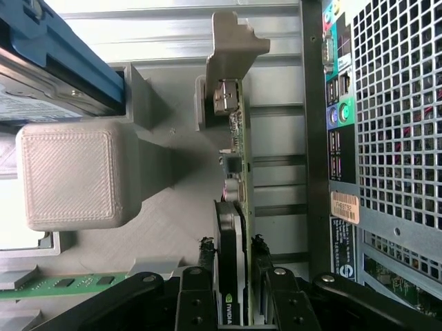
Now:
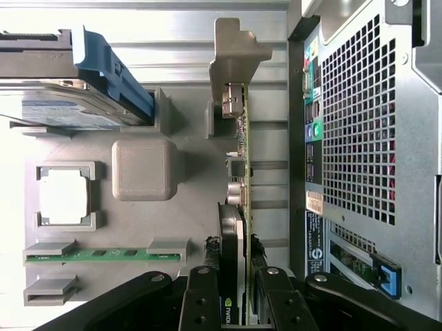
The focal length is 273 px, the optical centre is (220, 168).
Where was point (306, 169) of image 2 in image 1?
[329, 165]
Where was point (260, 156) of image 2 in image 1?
[266, 150]
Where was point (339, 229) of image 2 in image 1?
[376, 240]
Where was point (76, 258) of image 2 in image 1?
[33, 293]
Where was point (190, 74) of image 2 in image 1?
[174, 49]
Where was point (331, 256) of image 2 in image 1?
[365, 273]
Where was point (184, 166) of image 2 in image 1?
[171, 167]
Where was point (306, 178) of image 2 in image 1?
[330, 176]
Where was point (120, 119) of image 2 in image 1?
[76, 106]
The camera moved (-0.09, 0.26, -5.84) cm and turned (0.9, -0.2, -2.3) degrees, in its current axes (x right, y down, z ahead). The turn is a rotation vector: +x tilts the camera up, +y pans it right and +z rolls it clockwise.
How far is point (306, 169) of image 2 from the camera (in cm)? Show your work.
Match in image 1: (329, 165)
Lens distortion: small
With the camera's turn undone = (329, 165) rotated by (-0.9, 0.2, 2.3) degrees = (330, 174)
Disparity in x = 330 − 306 = 24 px
Pixels from centre = 330 − 220 = 110 px
Depth = (focal length × move right − pixels from centre × move ahead) / disparity = (273 × (-0.09) − 110 × (-5.84)) / 24 = (-24.57 − (-642.4)) / 24 = 617.83 / 24 = 25.7 cm
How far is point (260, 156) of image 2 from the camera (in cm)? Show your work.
Match in image 1: (266, 150)
Lens distortion: small
With the camera's turn undone = (266, 150) rotated by (-0.9, 0.2, 2.3) degrees = (268, 156)
Disparity in x = 268 − 260 = 8 px, too small to triangulate
Depth ≈ 27.5 cm
